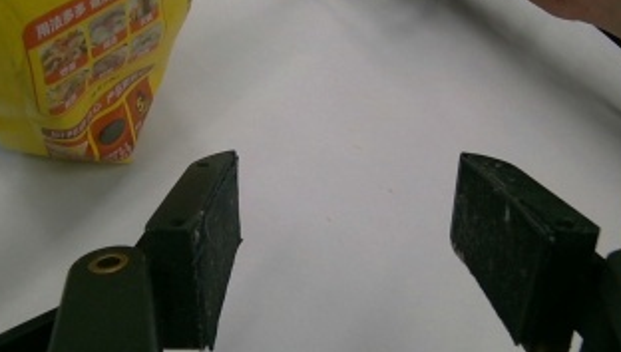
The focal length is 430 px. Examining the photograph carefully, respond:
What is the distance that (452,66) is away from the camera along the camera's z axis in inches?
13.15

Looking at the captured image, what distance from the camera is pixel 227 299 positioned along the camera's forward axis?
0.596 feet

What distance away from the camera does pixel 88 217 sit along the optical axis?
0.17 metres

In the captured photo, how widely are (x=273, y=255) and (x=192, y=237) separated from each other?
129 mm

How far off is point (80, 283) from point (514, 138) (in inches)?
12.64

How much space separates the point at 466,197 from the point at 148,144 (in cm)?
15.2

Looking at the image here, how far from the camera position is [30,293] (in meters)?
0.15

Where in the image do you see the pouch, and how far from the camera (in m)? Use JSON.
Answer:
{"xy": [70, 50], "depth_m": 0.120}

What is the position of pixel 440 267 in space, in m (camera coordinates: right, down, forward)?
(0.071, 0.050, 0.236)

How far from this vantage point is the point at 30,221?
0.17 m

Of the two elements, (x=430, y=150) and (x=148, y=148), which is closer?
(x=148, y=148)

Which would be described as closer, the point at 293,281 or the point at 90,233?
the point at 90,233

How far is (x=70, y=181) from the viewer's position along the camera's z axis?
0.587 ft

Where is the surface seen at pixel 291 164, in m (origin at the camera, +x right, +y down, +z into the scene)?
(-0.010, -0.006, 0.230)

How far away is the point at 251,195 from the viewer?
21.1cm

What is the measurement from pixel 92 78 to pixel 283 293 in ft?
0.38

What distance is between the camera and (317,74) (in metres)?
0.27

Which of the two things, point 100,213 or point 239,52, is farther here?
point 239,52
